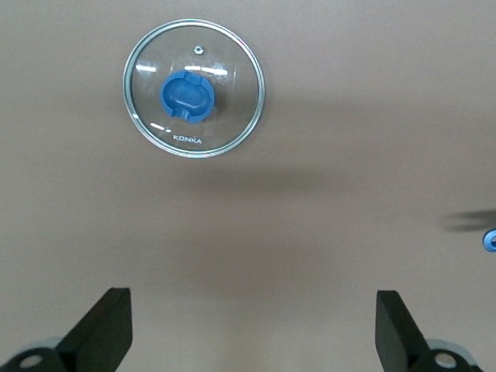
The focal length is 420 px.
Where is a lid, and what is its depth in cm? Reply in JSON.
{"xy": [194, 82], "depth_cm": 46.2}
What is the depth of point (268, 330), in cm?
61.8
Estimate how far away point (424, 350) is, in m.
0.114
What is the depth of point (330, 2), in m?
0.498
